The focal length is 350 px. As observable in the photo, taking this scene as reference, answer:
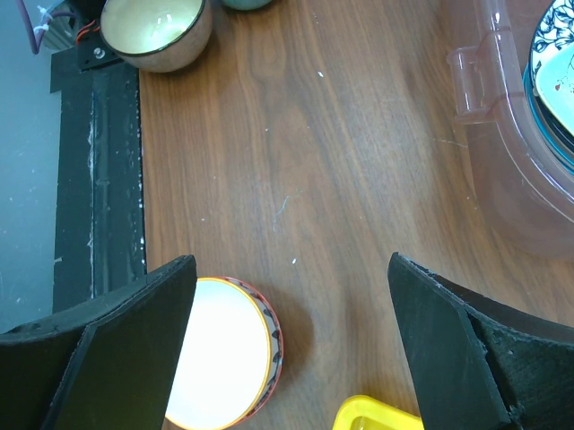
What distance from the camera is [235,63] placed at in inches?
16.80

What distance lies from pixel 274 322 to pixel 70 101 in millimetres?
408

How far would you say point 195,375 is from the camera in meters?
0.26

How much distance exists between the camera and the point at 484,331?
7.4 centimetres

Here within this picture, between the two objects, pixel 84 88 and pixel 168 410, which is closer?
pixel 168 410

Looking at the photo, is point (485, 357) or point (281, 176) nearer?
point (485, 357)

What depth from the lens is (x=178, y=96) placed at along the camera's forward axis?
0.43m

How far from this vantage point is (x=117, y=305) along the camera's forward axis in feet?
0.29

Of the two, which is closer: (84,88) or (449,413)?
(449,413)

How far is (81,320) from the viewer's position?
3.11 inches

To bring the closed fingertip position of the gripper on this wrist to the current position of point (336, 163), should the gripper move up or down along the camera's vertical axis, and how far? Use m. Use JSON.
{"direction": "up", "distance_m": 0.077}

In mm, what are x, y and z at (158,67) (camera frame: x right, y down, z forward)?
(-155, -175, 400)

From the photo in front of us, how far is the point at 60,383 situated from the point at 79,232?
395 millimetres

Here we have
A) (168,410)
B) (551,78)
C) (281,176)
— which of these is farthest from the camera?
(281,176)

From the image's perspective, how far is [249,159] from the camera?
1.272 feet

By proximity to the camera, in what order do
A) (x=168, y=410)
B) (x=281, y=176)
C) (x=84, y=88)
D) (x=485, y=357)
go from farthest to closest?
(x=84, y=88)
(x=281, y=176)
(x=168, y=410)
(x=485, y=357)

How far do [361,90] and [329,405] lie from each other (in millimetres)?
315

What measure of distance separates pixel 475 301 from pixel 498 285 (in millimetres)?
252

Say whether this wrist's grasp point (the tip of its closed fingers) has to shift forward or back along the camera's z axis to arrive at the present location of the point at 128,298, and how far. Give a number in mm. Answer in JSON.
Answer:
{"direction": "back", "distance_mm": 54}

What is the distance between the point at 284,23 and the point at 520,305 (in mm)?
395

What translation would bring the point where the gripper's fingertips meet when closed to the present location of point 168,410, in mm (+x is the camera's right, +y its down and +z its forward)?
(-93, 125, 113)

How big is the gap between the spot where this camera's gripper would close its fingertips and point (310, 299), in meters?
0.20

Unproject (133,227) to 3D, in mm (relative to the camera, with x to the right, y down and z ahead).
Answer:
(-180, 8, 393)

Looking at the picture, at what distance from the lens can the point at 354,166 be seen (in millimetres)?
361

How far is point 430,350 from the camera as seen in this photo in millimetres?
104

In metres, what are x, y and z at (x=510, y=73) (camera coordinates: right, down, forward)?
(0.116, -0.079, 0.186)

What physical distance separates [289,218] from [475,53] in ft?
0.70
